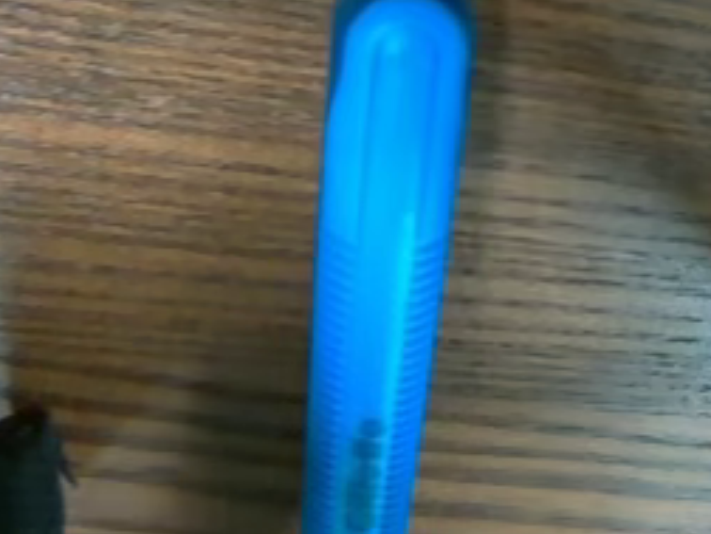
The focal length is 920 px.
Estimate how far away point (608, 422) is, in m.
0.105
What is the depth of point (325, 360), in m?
0.078
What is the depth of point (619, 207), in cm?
8.7
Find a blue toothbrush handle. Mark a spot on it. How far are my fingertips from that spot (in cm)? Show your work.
Where the fingertips would meet: pixel (485, 460), depth: about 9.5 cm
Blue toothbrush handle: pixel (402, 38), depth: about 6.3 cm
Ahead = object depth - fingertip depth = 6.3 - 9.5 = -3.2 cm
Right of the fingertips: about -0.5 cm
Down from the fingertips: about -4.0 cm
Total distance = sqrt(ahead^2 + right^2 + down^2) = sqrt((-3.2)^2 + (-0.5)^2 + (-4.0)^2) = 5.1 cm
